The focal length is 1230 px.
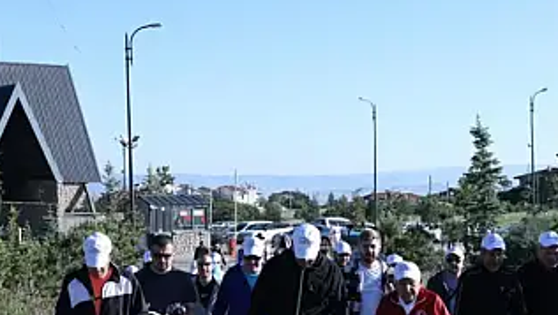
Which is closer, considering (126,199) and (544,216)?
(544,216)

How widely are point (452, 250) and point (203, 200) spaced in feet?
117

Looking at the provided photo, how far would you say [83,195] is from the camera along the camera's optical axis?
45659 millimetres

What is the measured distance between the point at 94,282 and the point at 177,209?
37609 millimetres

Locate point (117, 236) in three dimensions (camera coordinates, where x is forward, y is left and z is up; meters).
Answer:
(25.90, 3.39, -1.65)

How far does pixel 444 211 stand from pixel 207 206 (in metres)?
16.8

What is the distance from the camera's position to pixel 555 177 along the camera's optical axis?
28.0m

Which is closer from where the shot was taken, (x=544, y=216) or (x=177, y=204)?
(x=544, y=216)

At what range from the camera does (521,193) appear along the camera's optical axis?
42.9m

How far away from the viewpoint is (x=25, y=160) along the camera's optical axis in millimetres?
41289

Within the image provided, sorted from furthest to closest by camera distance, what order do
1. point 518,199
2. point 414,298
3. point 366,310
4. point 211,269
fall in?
point 518,199 → point 211,269 → point 366,310 → point 414,298

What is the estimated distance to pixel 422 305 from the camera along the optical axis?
9410mm

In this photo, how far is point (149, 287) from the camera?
433 inches

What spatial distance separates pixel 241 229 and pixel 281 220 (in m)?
12.2

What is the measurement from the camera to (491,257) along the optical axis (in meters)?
10.7

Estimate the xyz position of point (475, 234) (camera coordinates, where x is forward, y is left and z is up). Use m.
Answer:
(29.75, -4.75, -1.85)

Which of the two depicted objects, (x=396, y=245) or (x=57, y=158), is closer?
(x=396, y=245)

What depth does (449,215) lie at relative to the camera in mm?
32598

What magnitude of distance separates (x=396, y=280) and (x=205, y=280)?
4335 millimetres

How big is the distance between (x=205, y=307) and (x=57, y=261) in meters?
9.96

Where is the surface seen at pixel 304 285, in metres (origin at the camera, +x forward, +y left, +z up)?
(9.03, -0.19, -0.94)

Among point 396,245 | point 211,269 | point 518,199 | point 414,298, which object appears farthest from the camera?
point 518,199

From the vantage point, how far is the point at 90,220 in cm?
2853
